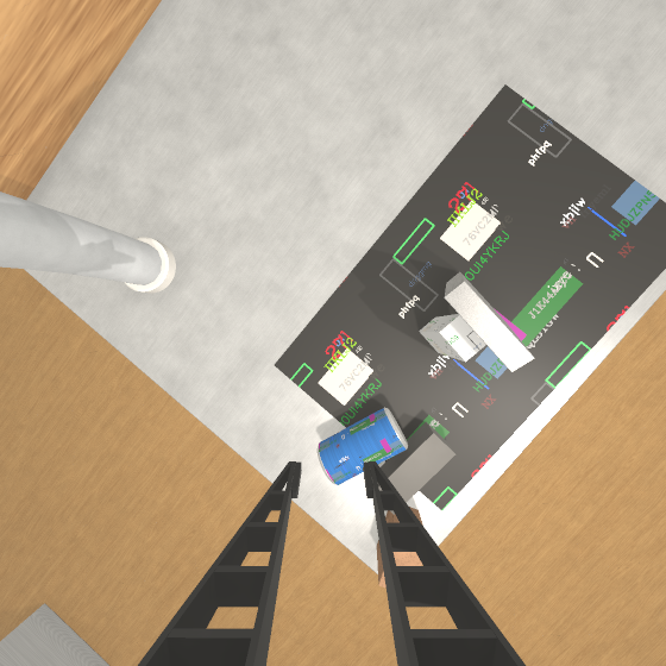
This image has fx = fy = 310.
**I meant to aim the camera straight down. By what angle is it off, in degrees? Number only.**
6

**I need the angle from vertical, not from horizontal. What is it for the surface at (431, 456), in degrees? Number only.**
90

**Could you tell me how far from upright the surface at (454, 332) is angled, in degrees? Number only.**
90

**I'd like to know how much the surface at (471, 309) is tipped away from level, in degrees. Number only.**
19

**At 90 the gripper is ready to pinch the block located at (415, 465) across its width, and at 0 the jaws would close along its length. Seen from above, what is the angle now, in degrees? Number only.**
47

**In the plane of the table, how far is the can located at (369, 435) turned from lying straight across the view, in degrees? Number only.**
30

